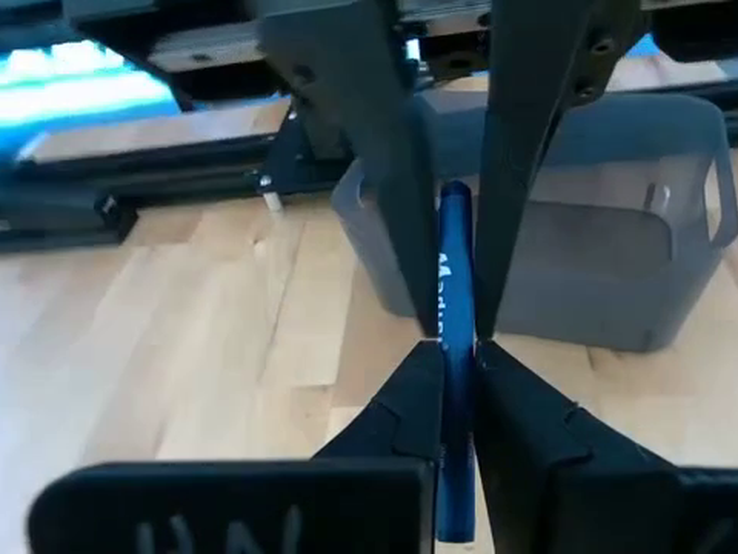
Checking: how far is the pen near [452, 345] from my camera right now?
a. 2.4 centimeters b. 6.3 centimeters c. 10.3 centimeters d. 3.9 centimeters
c

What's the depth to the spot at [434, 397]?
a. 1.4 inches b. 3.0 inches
b

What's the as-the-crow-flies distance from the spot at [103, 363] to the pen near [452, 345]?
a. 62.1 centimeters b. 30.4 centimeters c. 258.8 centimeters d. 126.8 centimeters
b

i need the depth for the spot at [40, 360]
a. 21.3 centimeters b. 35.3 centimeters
b

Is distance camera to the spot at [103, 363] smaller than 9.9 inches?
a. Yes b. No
b

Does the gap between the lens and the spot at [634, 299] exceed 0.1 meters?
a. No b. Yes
b

